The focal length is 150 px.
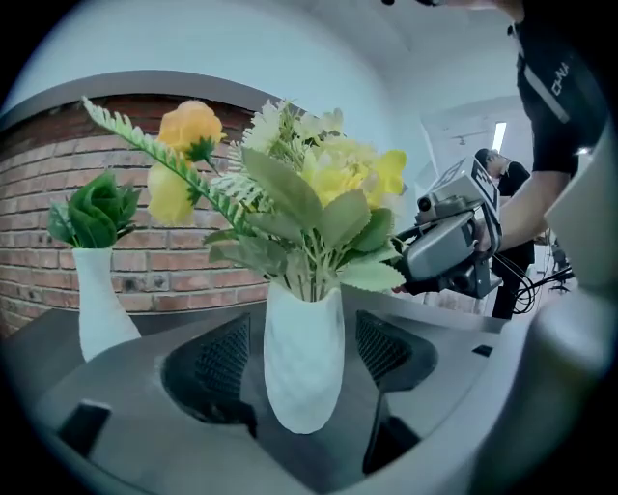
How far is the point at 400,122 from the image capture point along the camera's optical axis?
93.0 centimetres

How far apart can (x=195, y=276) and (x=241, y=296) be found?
6.25 inches

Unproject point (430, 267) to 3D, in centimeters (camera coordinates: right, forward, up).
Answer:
(8.7, 8.6, -1.6)

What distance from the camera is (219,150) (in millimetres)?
380

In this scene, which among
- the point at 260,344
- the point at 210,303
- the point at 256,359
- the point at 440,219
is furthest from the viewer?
the point at 210,303

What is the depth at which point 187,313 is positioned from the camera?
0.33m

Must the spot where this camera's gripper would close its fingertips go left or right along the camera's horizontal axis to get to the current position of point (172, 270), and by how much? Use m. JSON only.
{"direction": "left", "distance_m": 0.388}

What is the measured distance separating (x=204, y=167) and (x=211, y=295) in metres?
0.39

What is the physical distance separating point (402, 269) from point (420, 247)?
0.02 metres

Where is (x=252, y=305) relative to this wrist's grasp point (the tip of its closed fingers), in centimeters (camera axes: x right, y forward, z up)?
(-18.7, 32.6, -14.3)

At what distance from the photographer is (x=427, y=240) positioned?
0.09 metres

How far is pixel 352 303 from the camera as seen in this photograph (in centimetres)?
48.2

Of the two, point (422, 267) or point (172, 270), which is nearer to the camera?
point (422, 267)

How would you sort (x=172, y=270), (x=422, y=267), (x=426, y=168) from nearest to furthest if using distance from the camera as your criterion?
1. (x=422, y=267)
2. (x=172, y=270)
3. (x=426, y=168)

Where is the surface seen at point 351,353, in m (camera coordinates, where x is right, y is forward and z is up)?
(0.084, 0.239, -0.210)

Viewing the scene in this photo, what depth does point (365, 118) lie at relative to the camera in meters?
0.65

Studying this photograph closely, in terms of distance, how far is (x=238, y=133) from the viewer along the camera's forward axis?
0.41m

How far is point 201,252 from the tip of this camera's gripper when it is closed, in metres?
0.41

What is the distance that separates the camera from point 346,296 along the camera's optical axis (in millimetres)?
546

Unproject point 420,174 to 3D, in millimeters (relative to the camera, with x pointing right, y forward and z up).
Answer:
(925, 951, 583)

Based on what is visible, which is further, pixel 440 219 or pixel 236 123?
pixel 236 123

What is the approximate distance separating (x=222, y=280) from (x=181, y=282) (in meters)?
0.12

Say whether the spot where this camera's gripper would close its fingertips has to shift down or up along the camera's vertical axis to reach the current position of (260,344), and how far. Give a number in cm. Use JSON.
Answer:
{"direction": "down", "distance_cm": 15.3}

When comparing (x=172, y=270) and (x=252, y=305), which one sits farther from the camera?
(x=252, y=305)

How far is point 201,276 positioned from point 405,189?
56.07 inches

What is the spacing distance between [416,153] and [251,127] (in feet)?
4.05

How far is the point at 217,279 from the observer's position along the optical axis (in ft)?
1.31
